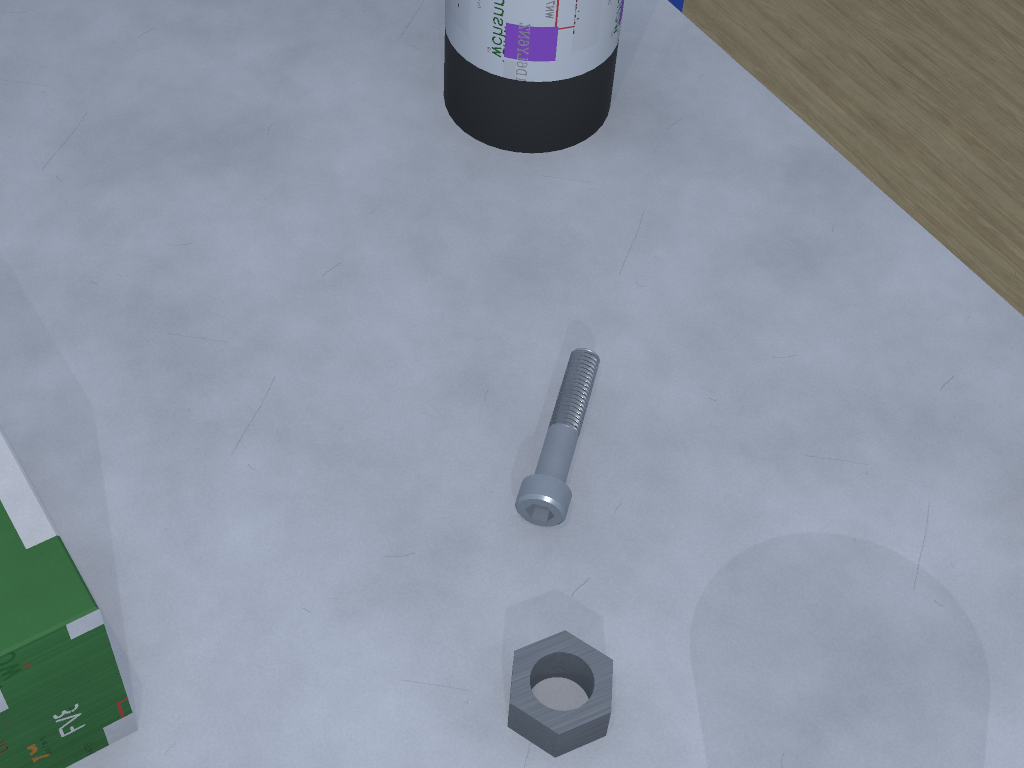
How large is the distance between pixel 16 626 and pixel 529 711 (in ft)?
0.516

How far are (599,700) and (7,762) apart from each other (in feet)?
0.592

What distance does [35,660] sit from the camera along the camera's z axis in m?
0.418

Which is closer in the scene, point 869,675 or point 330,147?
point 869,675

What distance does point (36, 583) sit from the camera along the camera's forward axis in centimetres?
42.1

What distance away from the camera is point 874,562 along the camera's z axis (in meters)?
0.531

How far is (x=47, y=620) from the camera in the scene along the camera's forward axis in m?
0.414

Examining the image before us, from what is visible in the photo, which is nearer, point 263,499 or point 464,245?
point 263,499

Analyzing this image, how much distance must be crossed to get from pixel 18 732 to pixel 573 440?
0.213 metres

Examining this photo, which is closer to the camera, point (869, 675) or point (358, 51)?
point (869, 675)

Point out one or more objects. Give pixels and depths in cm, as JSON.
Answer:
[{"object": "nut", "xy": [571, 666], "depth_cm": 48.9}]

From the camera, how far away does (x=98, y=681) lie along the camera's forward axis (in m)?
0.444

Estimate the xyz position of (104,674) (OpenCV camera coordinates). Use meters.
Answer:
(-0.121, 0.086, 0.443)

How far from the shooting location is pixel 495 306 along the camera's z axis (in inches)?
23.59

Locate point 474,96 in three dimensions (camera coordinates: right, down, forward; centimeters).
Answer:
(-1.6, -12.4, 64.4)

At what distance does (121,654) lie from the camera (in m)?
0.494

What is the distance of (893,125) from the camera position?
2118 millimetres

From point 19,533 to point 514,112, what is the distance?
0.299 m
